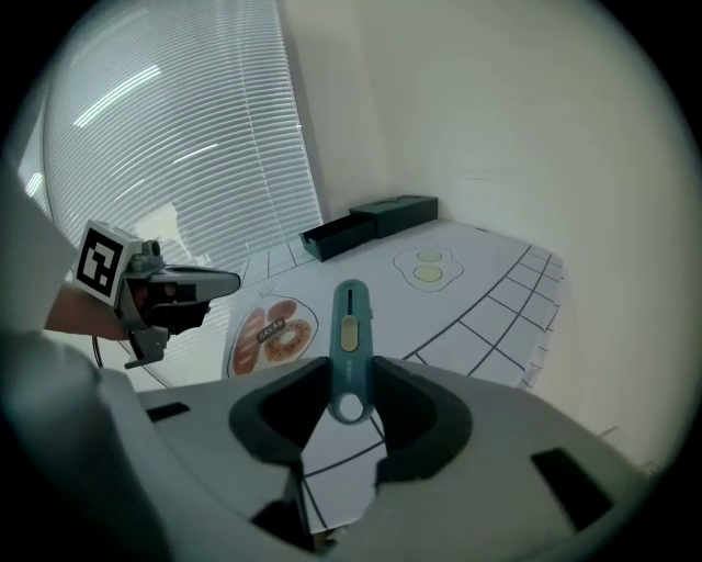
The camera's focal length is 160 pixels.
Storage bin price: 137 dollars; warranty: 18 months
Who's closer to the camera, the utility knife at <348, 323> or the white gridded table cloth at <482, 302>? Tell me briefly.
The utility knife is closer to the camera.
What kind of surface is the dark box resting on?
A white cloth or mat with black grid lines and food drawings
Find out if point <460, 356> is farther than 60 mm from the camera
yep
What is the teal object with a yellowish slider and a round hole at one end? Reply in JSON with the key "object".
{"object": "utility knife"}
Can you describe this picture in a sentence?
A gripper holds a teal utility knife above a white surface printed with food drawings and a black grid, with a dark open box, a second gripper held by a person, and window blinds further back.
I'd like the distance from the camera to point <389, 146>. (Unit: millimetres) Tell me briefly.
Approximately 504 mm.
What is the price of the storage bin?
137 dollars
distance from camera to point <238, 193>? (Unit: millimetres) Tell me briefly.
It's roughly 436 mm from the lens.
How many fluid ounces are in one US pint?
16 fluid ounces
